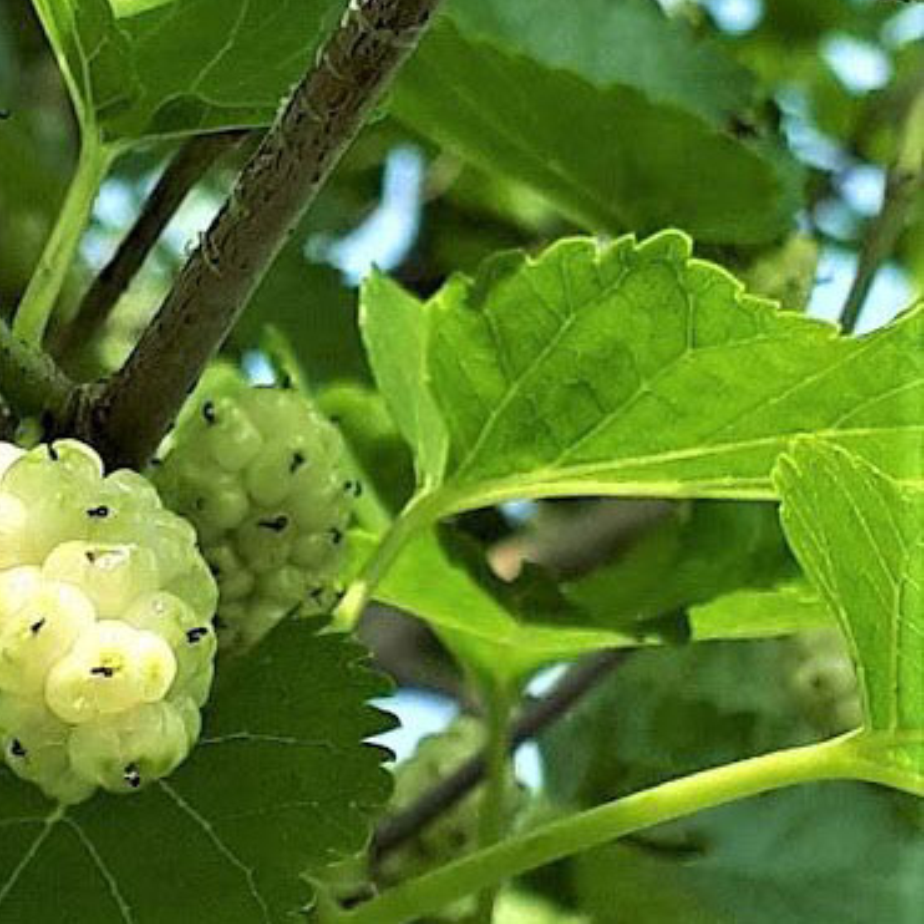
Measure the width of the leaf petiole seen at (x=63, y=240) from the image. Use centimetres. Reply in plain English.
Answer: 0.2 centimetres or so.
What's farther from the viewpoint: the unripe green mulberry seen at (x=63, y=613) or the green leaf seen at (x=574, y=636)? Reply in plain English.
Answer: The green leaf, it's more distant.
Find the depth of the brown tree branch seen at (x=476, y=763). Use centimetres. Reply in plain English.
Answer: The depth is 31.2 centimetres.
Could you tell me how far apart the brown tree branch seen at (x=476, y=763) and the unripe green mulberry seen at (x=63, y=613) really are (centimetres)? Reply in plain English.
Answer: They're about 10.7 centimetres apart.
